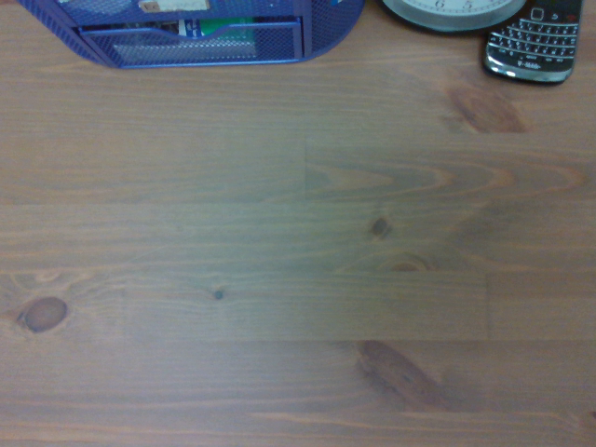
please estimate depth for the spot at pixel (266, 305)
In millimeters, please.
395 mm
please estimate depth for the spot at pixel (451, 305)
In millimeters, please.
392 mm
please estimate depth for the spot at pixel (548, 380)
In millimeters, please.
387 mm
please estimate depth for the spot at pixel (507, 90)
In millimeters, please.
408 mm
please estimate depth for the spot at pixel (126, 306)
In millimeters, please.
397 mm
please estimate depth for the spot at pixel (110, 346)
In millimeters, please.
394 mm
